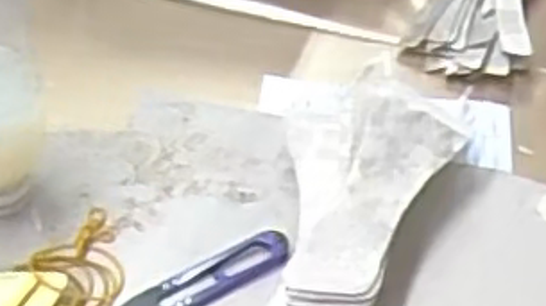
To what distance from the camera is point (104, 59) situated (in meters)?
0.640

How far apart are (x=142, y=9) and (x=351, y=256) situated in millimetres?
284

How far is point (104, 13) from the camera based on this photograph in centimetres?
67.9

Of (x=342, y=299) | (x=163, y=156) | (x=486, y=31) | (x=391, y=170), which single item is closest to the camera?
(x=342, y=299)

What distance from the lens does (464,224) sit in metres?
0.544

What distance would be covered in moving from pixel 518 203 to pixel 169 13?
0.897 ft

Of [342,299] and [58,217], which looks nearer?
[342,299]

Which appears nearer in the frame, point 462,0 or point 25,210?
point 25,210

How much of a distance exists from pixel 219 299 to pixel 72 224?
0.094 m

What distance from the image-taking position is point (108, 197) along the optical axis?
0.552 meters

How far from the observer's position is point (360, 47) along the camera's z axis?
653 mm

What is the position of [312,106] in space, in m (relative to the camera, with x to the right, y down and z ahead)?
(0.024, -0.028, 0.599)

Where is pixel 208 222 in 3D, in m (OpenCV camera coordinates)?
(-0.035, 0.038, 0.542)

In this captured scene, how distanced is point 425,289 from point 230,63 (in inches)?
8.29

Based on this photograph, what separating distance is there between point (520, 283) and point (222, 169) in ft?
0.568

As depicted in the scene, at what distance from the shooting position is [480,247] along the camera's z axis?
1.747ft

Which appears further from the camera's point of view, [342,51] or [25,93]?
[342,51]

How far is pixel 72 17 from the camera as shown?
0.673 meters

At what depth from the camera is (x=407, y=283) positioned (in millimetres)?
514

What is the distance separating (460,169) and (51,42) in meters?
0.275

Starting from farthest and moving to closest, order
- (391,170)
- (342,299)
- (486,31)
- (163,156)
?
(486,31)
(163,156)
(391,170)
(342,299)

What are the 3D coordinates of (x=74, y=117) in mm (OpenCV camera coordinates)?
(-119, -22, 596)

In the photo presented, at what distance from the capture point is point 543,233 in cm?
54.2
